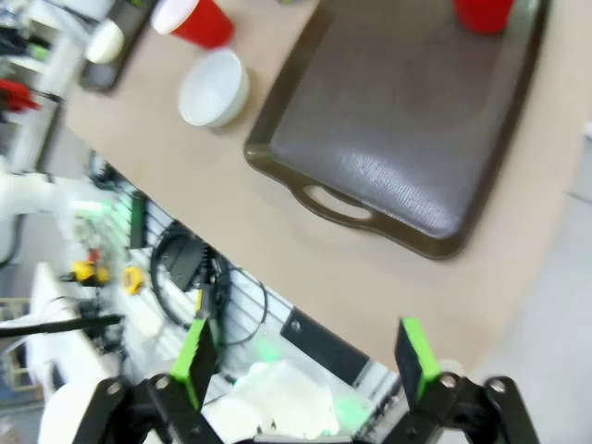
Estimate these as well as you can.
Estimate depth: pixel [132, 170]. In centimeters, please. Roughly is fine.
58
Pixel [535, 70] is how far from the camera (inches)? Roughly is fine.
10
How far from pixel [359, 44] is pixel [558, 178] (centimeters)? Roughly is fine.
28
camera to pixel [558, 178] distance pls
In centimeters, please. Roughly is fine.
26
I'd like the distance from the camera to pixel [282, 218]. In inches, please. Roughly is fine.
16
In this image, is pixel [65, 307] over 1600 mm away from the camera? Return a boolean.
False
